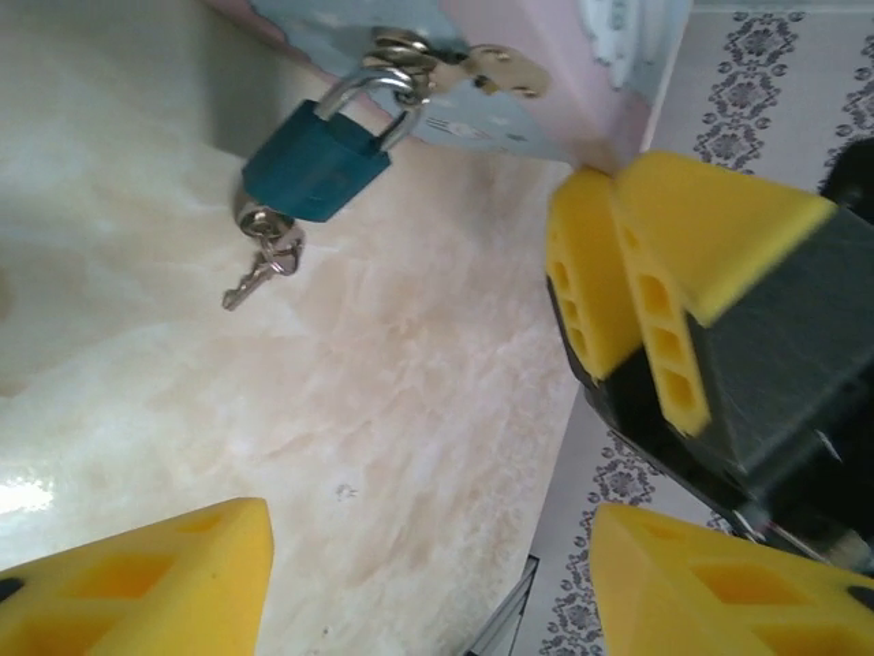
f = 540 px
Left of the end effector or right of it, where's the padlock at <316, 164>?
Left
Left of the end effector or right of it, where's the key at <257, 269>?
Left
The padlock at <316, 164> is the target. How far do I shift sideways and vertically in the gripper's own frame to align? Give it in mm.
25 mm to the left; 54 mm up
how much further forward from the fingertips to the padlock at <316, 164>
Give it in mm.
49 mm
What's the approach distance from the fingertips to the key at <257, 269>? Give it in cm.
6.7 cm
